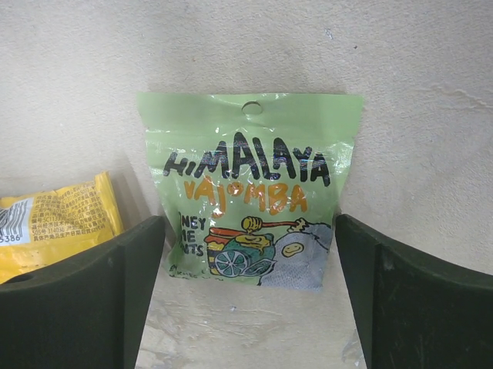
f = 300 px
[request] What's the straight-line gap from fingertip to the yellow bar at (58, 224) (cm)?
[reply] 8.4
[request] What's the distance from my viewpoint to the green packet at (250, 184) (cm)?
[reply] 12.2
